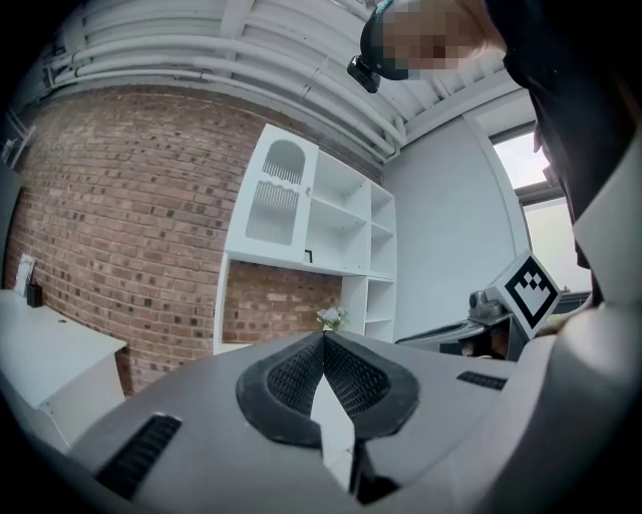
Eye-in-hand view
**If I drew a straight line from pixel (x=366, y=335) to pixel (x=368, y=189), how long would it be (millimetres)? Reply in plain English.**
A string stretched from pixel (x=366, y=335) to pixel (x=368, y=189) would measure 1043mm.

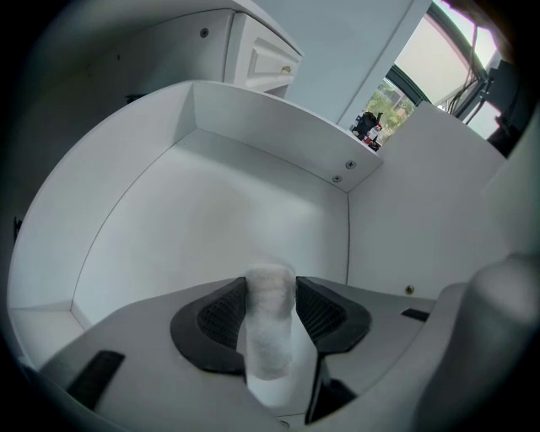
**If I drew a straight line from pixel (x=337, y=223) to pixel (x=231, y=215), how long would it be (millimetres)? Reply in plain English.**
A string stretched from pixel (x=337, y=223) to pixel (x=231, y=215) would measure 135mm.

